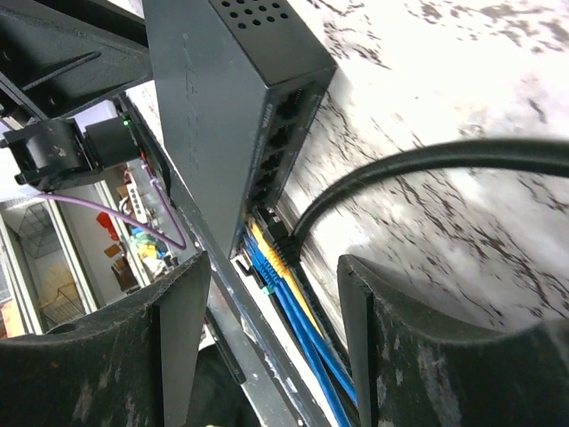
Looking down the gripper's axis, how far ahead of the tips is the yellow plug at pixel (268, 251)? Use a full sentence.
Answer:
Looking down the gripper's axis, the fingertips are behind the yellow plug at pixel (268, 251) by 2.1 cm.
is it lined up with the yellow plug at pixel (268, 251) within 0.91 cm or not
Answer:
nope
